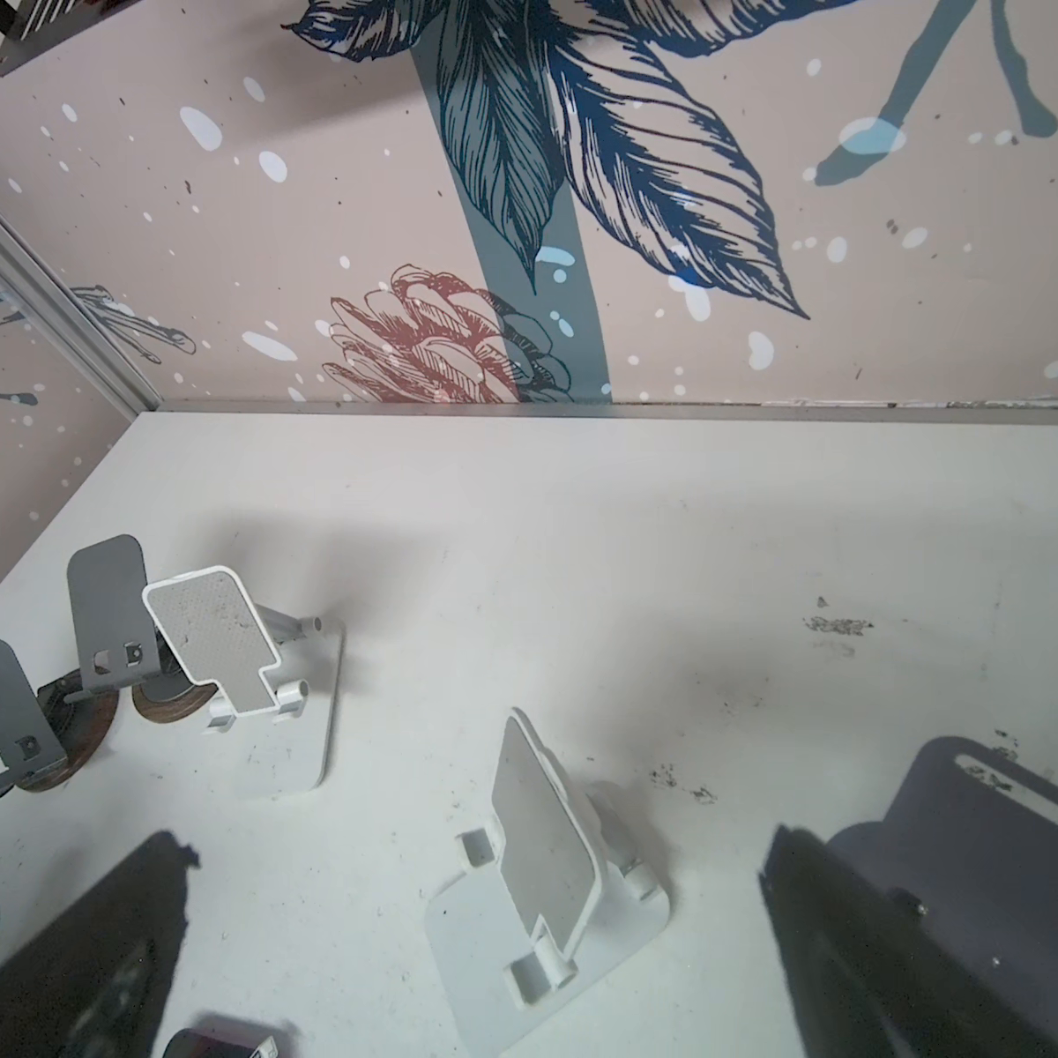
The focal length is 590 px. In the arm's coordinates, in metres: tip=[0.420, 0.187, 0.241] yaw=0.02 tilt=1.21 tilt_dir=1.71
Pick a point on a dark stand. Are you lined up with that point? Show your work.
Dark stand: at (1013, 869)
Spot straight below the gripper: (642, 1007)
Offset right in the picture ≈ 0.121 m
Offset up in the picture ≈ 0.021 m
Picture right, in the arm's axes = (cos(yaw), sin(yaw)) = (cos(0.02), sin(0.02)) = (1.000, 0.020)
Picture up, in the arm's axes = (-sin(yaw), cos(yaw)) = (-0.020, 1.000)
Move = offset right × picture right + offset up × picture up = 0.121 × (1.000, 0.020) + 0.021 × (-0.020, 1.000) = (0.121, 0.023) m
Goal = tip + move = (0.420, 0.187) + (0.121, 0.023) = (0.541, 0.210) m
Distance to move = √(0.121² + 0.023²) = 0.123 m
Lined up (within 0.02 m)? 0.123 ≥ 0.02, so no
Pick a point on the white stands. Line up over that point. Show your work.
White stands: at (555, 869)
Spot straight below the gripper: (642, 1007)
Offset right in the picture ≈ -0.014 m
Offset up in the picture ≈ 0.029 m
Picture right, in the arm's axes = (cos(yaw), sin(yaw)) = (cos(0.02), sin(0.02)) = (1.000, 0.020)
Picture up, in the arm's axes = (-sin(yaw), cos(yaw)) = (-0.020, 1.000)
Move = offset right × picture right + offset up × picture up = -0.014 × (1.000, 0.020) + 0.029 × (-0.020, 1.000) = (-0.015, 0.029) m
Goal = tip + move = (0.420, 0.187) + (-0.015, 0.029) = (0.405, 0.216) m
Distance to move = √((-0.015)² + 0.029²) = 0.033 m
Lined up before moving (within 0.02 m)? 0.033 ≥ 0.02, so no
